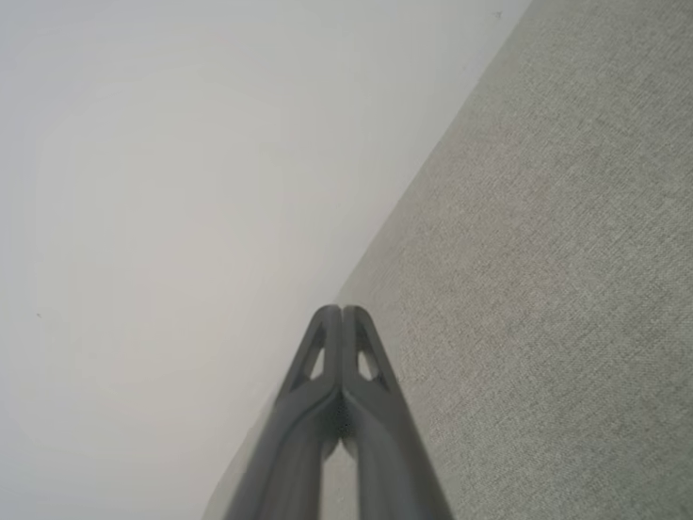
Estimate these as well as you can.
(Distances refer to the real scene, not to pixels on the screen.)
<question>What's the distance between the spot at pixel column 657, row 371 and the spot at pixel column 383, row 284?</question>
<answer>23 cm.</answer>
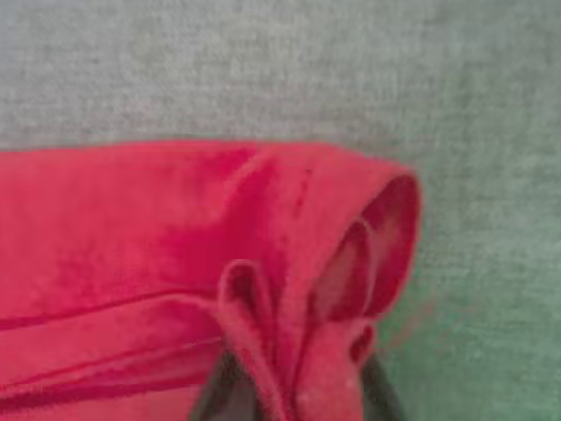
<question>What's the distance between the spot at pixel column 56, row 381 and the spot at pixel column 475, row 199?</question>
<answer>8 cm.</answer>
